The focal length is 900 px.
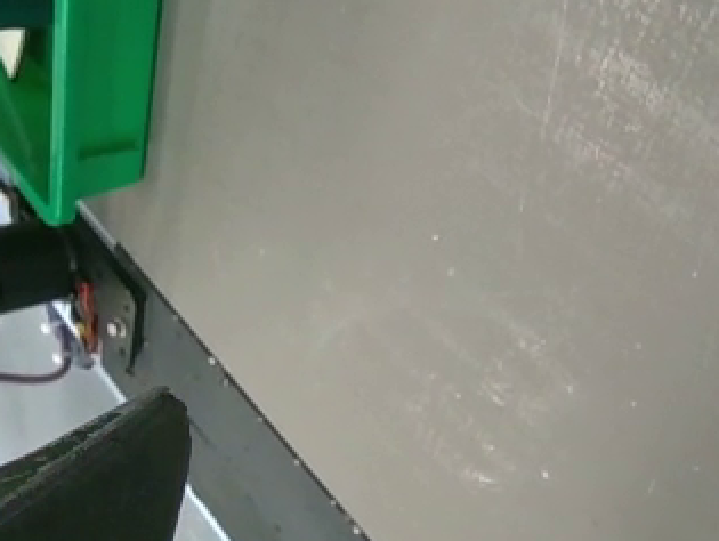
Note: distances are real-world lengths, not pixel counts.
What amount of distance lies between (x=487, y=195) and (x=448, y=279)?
0.156 ft

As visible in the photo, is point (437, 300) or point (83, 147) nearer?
point (437, 300)

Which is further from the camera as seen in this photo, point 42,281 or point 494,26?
point 42,281

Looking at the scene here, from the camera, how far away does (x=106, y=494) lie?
0.120 m

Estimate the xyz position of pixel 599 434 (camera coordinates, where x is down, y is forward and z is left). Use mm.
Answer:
(65, 341, -94)

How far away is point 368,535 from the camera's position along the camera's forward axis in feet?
1.602

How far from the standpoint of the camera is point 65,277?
2.227ft

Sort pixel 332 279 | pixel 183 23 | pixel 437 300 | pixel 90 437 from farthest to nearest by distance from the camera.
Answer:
pixel 183 23 > pixel 332 279 > pixel 437 300 > pixel 90 437

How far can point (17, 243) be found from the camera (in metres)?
0.659

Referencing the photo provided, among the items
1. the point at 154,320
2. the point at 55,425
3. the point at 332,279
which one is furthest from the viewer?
the point at 55,425

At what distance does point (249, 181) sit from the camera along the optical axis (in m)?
0.493

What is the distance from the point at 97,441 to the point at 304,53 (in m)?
0.332

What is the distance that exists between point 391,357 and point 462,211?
0.094 m

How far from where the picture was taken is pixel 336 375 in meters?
0.474

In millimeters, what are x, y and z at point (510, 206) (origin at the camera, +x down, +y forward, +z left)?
(-25, 350, -60)

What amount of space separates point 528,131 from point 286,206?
171 millimetres

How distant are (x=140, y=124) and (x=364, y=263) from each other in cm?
20.2

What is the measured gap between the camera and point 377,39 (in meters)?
0.388

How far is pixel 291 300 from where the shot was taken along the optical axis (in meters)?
0.492

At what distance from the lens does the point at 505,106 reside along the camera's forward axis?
1.114 ft

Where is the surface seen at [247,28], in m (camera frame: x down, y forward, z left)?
(-0.121, 0.460, 0.055)

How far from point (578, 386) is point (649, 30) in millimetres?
138

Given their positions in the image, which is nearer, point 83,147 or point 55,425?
point 83,147
